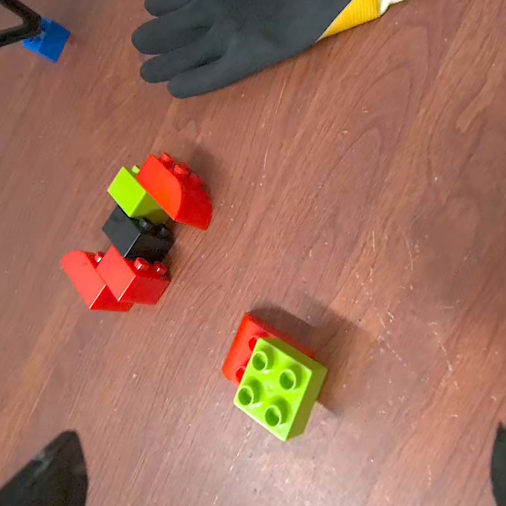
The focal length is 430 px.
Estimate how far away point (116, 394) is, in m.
0.288
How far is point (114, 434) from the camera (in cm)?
28.1
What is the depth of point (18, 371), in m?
0.336
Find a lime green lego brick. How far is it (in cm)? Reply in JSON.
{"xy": [282, 383], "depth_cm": 19.7}
